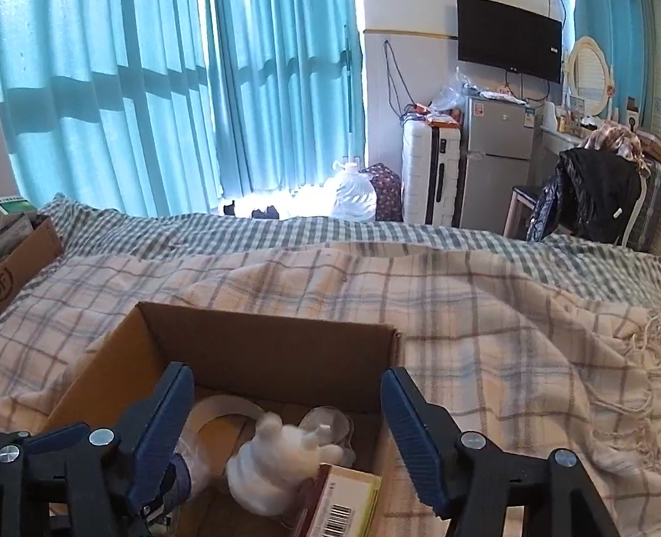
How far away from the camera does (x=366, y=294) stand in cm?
40.1

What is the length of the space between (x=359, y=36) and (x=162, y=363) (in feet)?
7.116

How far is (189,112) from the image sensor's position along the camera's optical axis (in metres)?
1.607

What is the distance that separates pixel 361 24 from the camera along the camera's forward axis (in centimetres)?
170.7

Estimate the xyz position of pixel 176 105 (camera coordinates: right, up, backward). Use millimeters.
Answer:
(-748, 835, -1478)

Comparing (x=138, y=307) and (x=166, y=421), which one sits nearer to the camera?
(x=166, y=421)

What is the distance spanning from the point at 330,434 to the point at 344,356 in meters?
0.063

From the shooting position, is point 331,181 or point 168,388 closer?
point 168,388

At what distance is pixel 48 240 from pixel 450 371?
0.710 m

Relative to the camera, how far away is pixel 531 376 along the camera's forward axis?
27.9 centimetres

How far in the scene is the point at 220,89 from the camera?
6.319ft

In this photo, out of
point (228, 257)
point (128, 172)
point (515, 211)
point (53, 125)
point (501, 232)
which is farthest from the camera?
point (501, 232)

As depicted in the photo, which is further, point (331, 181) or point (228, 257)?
point (331, 181)

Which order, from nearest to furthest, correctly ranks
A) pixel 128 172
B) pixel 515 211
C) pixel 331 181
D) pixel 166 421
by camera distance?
pixel 166 421 → pixel 128 172 → pixel 515 211 → pixel 331 181

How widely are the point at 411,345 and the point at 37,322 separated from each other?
1.575 ft

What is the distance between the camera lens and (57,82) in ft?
2.360

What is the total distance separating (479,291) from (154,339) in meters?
0.346

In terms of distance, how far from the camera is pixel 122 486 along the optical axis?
0.055 m

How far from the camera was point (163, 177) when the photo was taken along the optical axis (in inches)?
57.73

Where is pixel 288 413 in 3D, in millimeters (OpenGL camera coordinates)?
(-35, -128, -284)

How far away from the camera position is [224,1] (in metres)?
1.637

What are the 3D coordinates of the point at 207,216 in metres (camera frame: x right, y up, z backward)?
(-0.231, 0.101, -0.622)

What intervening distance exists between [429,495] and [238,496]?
16.2 centimetres
